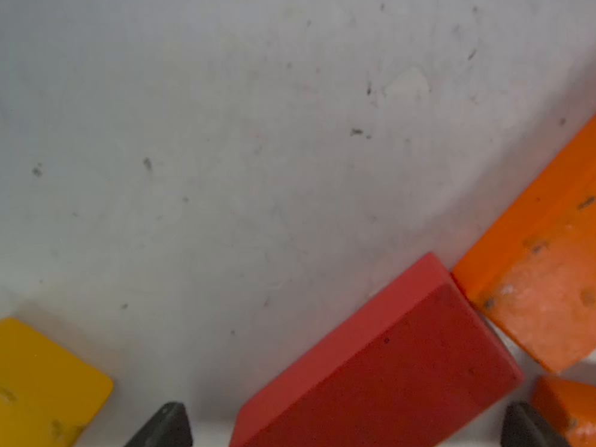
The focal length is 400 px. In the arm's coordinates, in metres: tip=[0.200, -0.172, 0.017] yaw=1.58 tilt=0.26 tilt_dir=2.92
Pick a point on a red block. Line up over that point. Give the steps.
Red block: pixel (414, 366)
Where the gripper would land: (337, 421)
Offset right in the picture ~ 0.016 m
Offset up in the picture ~ 0.017 m
Picture right, in the arm's axes = (cos(yaw), sin(yaw)) = (cos(1.58), sin(1.58)) = (-0.009, 1.000)
Picture up, in the arm's axes = (-sin(yaw), cos(yaw)) = (-1.000, -0.009)
Move = offset right * picture right + offset up * picture up = 0.016 * (-0.009, 1.000) + 0.017 * (-1.000, -0.009) = (-0.017, 0.016) m
New position = tip + move = (0.200, -0.172) + (-0.017, 0.016) = (0.183, -0.156) m
Distance to move = sqrt((-0.017)**2 + 0.016**2) = 0.023 m
Lined up to begin with (within 0.02 m)? 0.023 >= 0.02, so no
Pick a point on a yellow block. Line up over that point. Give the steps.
Yellow block: pixel (18, 396)
Where the gripper would land: (337, 421)
Offset right in the picture ~ -0.066 m
Offset up in the picture ~ 0.014 m
Picture right, in the arm's axes = (cos(yaw), sin(yaw)) = (cos(1.58), sin(1.58)) = (-0.009, 1.000)
Picture up, in the arm's axes = (-sin(yaw), cos(yaw)) = (-1.000, -0.009)
Move = offset right * picture right + offset up * picture up = -0.066 * (-0.009, 1.000) + 0.014 * (-1.000, -0.009) = (-0.013, -0.066) m
New position = tip + move = (0.200, -0.172) + (-0.013, -0.066) = (0.187, -0.238) m
Distance to move = sqrt((-0.013)**2 + (-0.066)**2) = 0.067 m
Lined up to begin with (within 0.02 m)? 0.067 >= 0.02, so no
